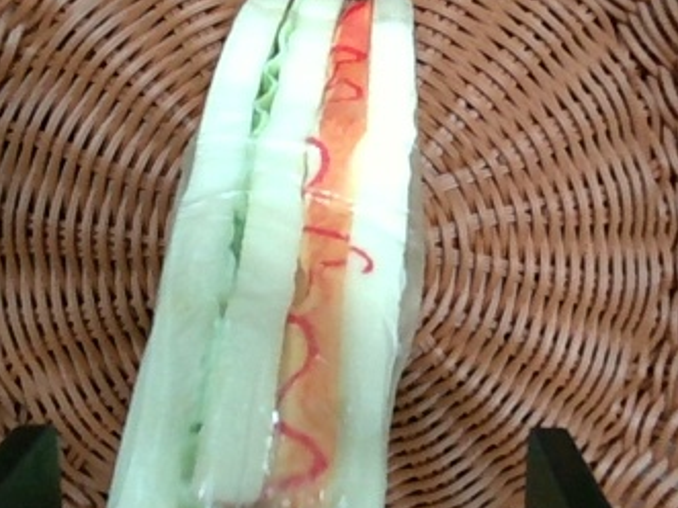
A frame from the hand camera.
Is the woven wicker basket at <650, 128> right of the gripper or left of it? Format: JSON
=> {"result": "right"}
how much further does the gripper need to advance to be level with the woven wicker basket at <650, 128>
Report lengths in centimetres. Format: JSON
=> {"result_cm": 9.2}
